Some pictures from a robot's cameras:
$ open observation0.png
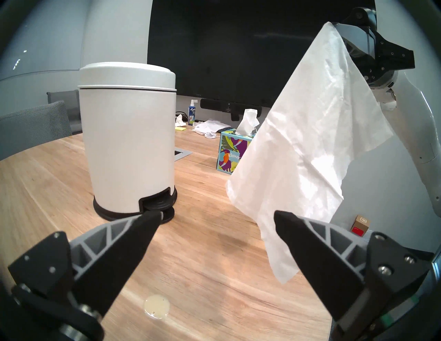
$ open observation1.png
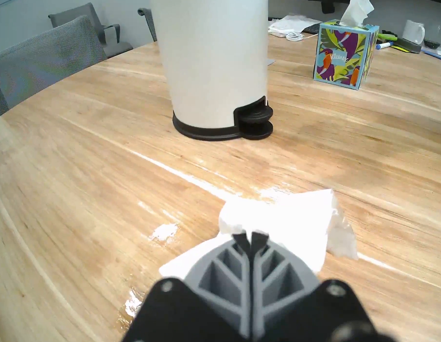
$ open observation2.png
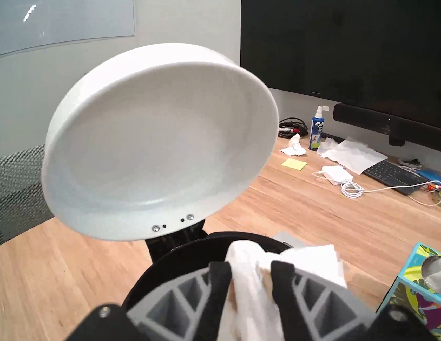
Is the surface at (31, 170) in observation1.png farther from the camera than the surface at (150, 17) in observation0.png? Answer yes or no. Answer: No.
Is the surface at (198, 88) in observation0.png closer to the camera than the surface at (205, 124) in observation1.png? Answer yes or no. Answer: No.
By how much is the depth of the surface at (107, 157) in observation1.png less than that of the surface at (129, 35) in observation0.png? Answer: 1.038 meters.
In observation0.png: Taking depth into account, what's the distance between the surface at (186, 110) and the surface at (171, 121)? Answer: 1.259 meters.
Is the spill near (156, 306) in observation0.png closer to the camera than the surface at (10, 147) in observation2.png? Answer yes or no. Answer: Yes.
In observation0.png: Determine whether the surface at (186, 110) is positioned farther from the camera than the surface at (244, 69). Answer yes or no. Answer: Yes.
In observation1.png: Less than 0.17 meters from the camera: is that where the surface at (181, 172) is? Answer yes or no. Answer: No.
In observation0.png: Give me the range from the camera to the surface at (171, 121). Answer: 0.302 meters.
